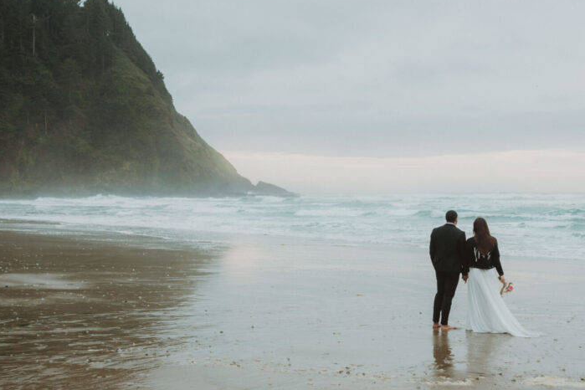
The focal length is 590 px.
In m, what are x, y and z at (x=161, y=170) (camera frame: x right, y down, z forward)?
(-16.77, -3.21, 75.96)

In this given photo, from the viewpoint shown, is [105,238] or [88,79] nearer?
[105,238]

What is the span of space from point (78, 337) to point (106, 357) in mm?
1089

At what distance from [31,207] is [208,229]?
2605 centimetres

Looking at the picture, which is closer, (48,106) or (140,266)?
(140,266)

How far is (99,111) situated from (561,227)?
205 feet

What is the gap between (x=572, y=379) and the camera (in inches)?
228

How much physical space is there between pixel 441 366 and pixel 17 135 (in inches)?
2919

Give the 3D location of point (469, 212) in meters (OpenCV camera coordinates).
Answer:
(12.94, 1.31, 42.63)

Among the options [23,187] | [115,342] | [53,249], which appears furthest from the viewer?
[23,187]

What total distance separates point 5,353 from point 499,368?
17.2 ft

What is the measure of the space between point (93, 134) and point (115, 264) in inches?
2593

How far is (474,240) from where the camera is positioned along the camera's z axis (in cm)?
837

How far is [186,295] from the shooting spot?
10.4 m

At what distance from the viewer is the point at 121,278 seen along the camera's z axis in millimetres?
12362

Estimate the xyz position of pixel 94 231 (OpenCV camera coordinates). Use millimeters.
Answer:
(-8331, 1519, 25335)

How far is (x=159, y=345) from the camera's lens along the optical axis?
274 inches

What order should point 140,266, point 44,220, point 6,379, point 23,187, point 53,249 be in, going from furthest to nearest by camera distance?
point 23,187
point 44,220
point 53,249
point 140,266
point 6,379

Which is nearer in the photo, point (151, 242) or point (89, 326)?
point (89, 326)

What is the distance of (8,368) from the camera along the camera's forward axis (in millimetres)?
5885

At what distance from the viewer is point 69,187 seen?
69.8 m

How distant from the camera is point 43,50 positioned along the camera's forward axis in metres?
79.0

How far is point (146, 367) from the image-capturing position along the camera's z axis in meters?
5.98
